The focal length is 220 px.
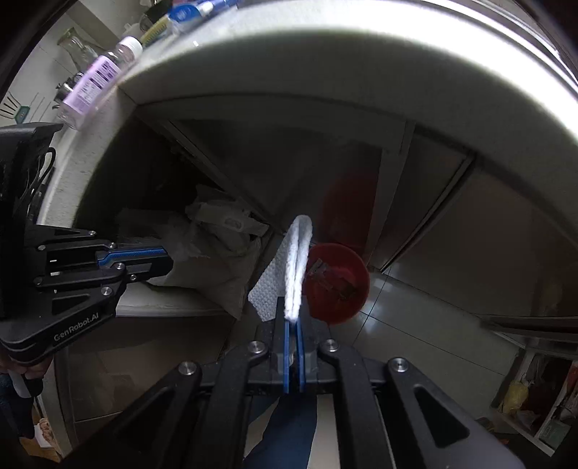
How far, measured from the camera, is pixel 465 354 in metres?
0.563

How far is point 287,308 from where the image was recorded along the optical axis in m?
0.109

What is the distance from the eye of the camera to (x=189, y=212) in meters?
0.541

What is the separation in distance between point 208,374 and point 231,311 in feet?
2.314

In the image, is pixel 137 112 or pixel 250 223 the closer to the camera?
pixel 137 112

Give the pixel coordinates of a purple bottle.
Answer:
(98, 83)

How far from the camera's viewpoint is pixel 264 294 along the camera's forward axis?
0.555 feet

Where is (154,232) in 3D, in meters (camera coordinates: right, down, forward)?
(-0.335, -0.032, 0.457)

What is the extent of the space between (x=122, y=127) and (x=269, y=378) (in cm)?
32.4

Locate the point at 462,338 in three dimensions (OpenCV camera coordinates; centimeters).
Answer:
(63.1, 34.6, 57.9)

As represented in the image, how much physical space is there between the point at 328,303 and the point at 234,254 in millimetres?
343

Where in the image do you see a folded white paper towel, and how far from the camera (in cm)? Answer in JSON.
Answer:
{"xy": [296, 260], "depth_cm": 13.4}

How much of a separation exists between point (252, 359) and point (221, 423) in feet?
0.100

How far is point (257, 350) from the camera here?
0.077 metres

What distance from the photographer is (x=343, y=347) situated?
76 millimetres

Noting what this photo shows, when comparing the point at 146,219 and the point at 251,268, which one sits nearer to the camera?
the point at 146,219

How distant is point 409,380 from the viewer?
57 mm

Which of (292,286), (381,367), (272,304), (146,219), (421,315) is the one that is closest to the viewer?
(381,367)

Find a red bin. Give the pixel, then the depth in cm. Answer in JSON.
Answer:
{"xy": [338, 285], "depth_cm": 68.6}

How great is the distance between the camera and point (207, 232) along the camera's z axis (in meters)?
0.625
